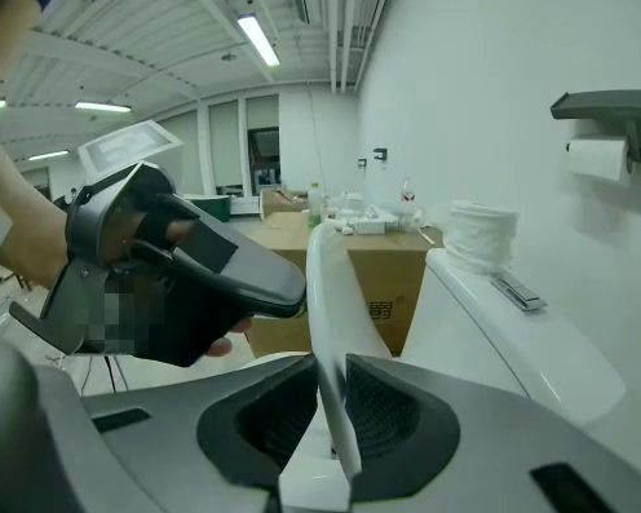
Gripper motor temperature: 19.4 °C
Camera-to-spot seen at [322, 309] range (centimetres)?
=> About 11.8 centimetres.
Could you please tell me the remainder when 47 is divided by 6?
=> The remainder is 5
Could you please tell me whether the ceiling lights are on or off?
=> Switched on
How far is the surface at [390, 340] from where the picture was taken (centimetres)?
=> That's 67.4 centimetres.
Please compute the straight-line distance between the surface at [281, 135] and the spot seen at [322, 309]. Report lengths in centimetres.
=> I get 405.7 centimetres.
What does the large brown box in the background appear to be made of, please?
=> It appears to be made of cardboard.
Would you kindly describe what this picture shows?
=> A gripper holds the edge of a white toilet's raised seat or lid in a large room, with a hand holding a dark device on the left and a toilet paper roll on the wall at right.
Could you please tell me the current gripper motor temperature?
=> The gripper motor temperature is 19.4 °C.
